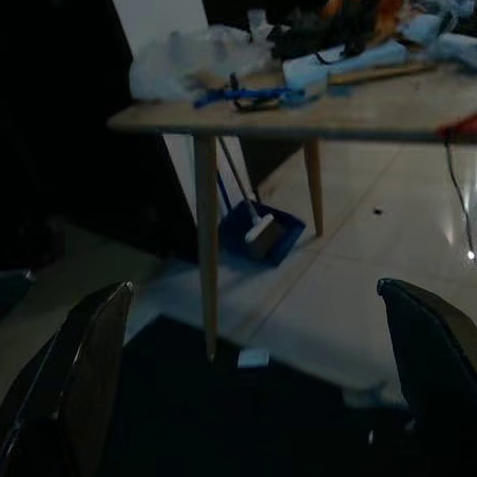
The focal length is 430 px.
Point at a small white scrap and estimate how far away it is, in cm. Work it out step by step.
Location: (254, 357)
Edges: (237, 358), (269, 358)
Apparent span = 269 - 237 = 32 px
True span ≈ 8.7 cm
Depth = focal length × true span / apparent span = 430 × 8.7 / 32 = 116.9 cm
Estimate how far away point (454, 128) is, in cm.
43.6
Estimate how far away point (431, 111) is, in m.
0.484
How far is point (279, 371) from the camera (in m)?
1.102
